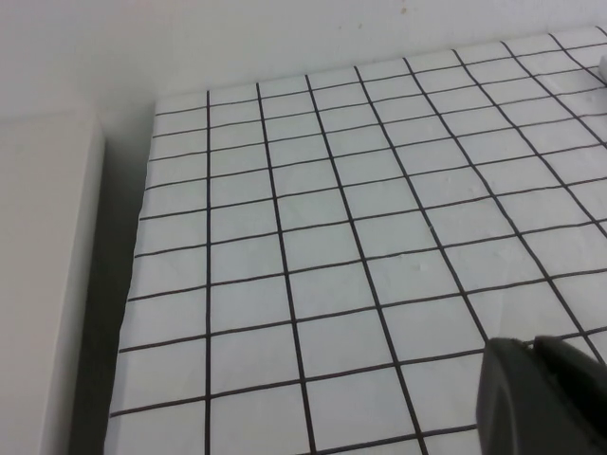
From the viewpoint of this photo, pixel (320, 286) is 14.1 in away.
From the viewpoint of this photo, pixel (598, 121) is 18.0 in away.
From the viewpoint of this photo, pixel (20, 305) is 14.7 in away.
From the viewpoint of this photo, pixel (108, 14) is 19.3 in away.
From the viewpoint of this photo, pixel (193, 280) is 14.7 in away.
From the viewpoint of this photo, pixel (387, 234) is 15.2 in away.
